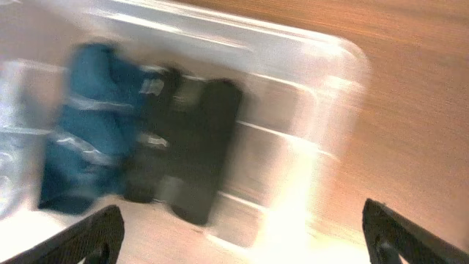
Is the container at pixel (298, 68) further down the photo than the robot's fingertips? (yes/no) no
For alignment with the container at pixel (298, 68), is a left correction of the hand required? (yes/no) no
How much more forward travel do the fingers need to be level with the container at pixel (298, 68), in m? 0.253 m
